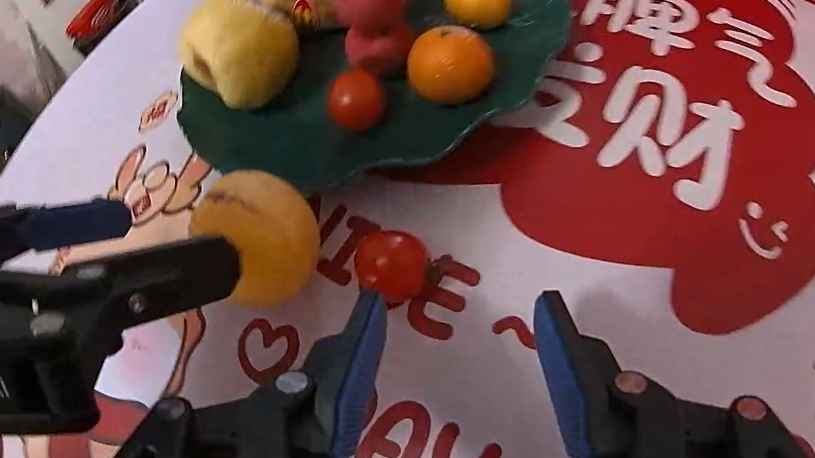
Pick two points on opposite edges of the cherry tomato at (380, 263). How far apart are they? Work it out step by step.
Actual size ≈ 2.7 cm
Edge pixels: (355, 257), (426, 275)
Size in the image = √((426 - 355)² + (275 - 257)²) = 73 px
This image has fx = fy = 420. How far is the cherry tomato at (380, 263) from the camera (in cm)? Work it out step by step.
Distance = focal length · actual size / size in the image = 420 · 2.7 / 73 = 15.5 cm
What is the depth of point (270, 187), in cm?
14.0
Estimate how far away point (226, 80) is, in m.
0.19
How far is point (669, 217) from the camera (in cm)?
16.3
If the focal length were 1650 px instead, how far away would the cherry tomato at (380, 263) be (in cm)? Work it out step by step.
Distance = focal length · actual size / size in the image = 1650 · 2.7 / 73 = 61.0 cm
